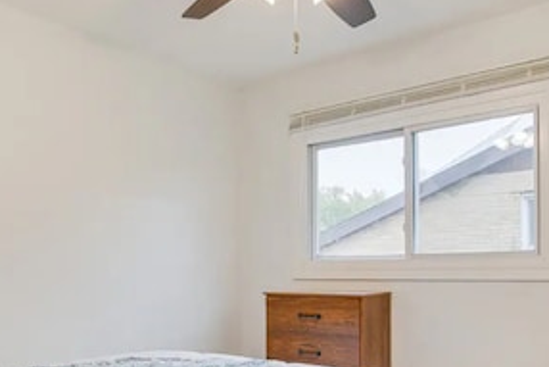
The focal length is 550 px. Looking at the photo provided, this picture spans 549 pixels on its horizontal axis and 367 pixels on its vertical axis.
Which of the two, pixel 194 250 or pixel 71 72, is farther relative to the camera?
pixel 194 250

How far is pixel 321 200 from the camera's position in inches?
149

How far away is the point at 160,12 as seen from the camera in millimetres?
3017

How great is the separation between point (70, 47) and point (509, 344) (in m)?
2.86

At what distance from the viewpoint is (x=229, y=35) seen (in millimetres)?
3319

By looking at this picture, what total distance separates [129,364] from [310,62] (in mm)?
2332

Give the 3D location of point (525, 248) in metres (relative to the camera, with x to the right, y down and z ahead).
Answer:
(1.31, 0.36, 2.92)

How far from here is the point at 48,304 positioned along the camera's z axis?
9.40ft

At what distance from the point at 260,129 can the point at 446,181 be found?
4.65 feet

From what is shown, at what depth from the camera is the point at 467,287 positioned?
3.02 m

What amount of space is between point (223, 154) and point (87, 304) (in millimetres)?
1501

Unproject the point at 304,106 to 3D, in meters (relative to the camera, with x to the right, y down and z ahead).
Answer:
(0.19, -0.49, 3.85)

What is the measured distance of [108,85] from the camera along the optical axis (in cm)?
335

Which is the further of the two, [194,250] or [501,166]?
[194,250]

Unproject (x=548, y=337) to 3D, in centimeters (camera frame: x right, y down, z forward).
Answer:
(137, 78, 274)

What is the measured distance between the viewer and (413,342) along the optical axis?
10.3 ft

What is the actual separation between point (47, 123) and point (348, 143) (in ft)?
6.04

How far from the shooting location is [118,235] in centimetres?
327

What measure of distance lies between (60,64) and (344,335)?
7.04 ft

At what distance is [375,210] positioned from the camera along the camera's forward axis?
11.7 feet
